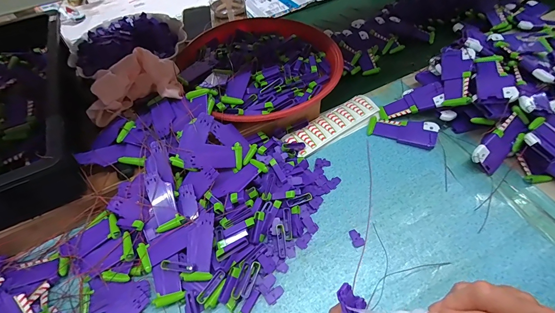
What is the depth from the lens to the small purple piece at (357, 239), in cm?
42.9
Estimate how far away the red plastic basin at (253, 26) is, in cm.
57.2
